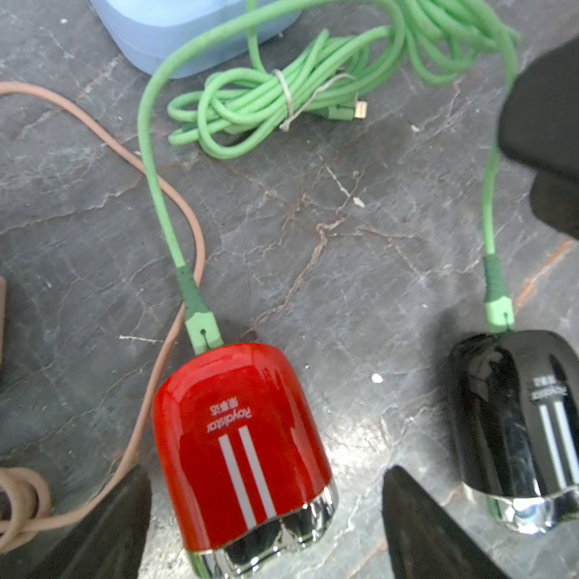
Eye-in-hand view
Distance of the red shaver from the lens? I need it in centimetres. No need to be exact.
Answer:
11 centimeters.
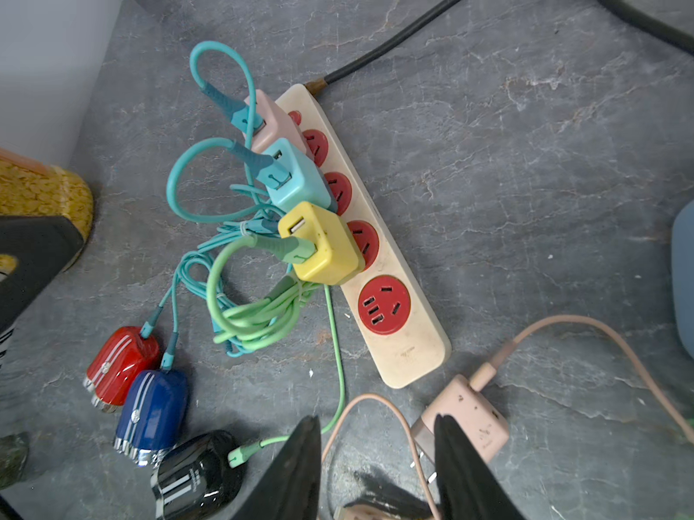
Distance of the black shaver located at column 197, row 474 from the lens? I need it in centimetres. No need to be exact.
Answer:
22 centimeters.
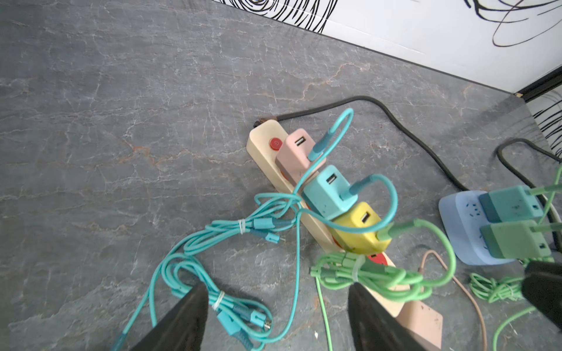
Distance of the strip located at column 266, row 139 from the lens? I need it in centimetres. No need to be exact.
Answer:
24 centimeters.
